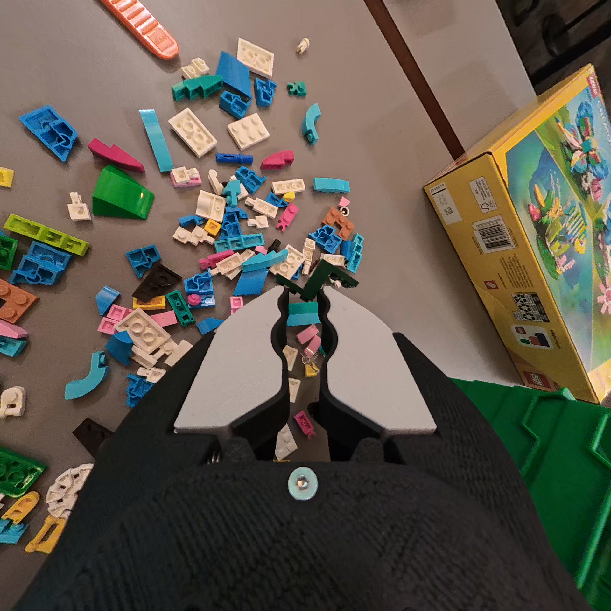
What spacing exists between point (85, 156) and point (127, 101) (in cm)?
4.2

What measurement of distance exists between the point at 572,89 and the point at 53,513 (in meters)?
0.48

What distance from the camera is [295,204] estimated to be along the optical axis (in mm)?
191

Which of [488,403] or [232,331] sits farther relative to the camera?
[488,403]

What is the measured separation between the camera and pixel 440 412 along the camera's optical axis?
67 millimetres

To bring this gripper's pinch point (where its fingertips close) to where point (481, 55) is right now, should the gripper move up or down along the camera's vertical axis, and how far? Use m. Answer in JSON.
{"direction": "up", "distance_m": 0.257}

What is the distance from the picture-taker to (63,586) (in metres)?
0.04

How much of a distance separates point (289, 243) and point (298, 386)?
4.12 inches

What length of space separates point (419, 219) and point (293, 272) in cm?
14.1

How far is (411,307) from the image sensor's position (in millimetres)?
235

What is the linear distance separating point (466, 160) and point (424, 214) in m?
0.05

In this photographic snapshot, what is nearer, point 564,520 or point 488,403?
point 564,520

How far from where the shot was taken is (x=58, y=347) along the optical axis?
0.452 feet

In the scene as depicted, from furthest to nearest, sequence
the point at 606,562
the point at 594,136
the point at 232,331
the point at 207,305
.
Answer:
1. the point at 594,136
2. the point at 606,562
3. the point at 207,305
4. the point at 232,331

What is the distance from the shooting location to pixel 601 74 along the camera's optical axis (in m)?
1.82

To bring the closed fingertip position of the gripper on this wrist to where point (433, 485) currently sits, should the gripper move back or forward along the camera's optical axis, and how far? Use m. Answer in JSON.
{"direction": "back", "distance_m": 0.095}

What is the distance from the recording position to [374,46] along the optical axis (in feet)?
0.72

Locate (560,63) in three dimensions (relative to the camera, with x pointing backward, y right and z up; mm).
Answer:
(-1169, 1165, 1103)

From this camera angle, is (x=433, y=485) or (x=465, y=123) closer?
(x=433, y=485)

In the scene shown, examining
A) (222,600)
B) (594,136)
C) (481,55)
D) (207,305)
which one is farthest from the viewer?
(481,55)

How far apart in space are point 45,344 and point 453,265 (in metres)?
0.32

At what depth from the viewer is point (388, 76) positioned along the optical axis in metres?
0.22

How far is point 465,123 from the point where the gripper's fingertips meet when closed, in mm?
269

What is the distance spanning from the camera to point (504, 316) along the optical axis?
262 millimetres

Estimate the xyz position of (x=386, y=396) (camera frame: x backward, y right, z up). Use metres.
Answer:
(-0.071, 0.023, -0.025)

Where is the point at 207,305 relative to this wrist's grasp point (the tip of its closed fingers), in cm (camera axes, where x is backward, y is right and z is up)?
(-1.7, -6.1, -0.8)

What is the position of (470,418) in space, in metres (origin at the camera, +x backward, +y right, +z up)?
(-0.066, 0.042, -0.029)
